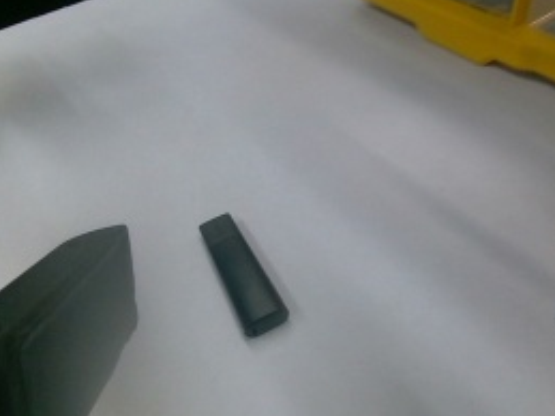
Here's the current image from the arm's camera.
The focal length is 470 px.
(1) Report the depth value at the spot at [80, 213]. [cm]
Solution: 24.7
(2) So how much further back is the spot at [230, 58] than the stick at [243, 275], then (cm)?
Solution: 13.6
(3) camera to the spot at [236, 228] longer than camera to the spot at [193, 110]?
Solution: No
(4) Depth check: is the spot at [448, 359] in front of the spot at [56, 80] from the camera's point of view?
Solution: Yes
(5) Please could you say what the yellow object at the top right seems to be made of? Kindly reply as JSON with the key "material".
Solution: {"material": "plastic"}
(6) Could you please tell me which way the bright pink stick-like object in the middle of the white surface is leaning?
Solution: The stick-like object on the white surface is actually dark, not pink, and its top end leans to the left.
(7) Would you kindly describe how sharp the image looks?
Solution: Soft and slightly blurry.
